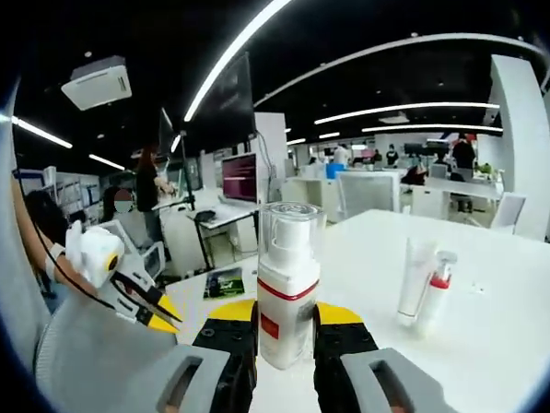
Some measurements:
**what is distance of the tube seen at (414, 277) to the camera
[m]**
0.246

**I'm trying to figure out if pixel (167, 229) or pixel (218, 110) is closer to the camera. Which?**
pixel (218, 110)

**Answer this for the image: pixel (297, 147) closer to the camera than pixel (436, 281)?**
No

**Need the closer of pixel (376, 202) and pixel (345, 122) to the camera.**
pixel (376, 202)

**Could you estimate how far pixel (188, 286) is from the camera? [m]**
0.512

